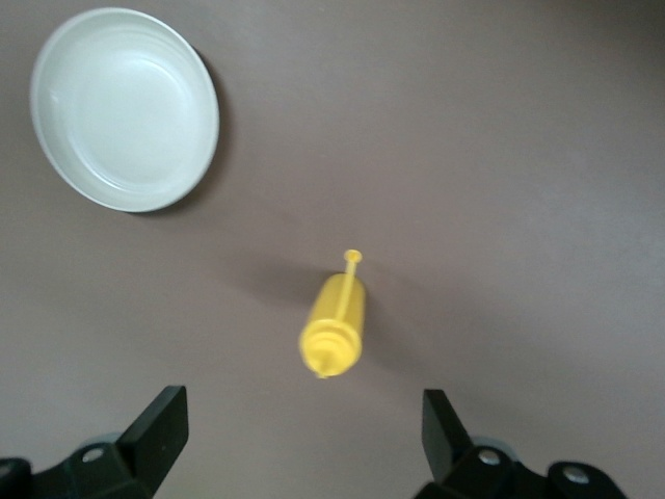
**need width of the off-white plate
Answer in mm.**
201 millimeters

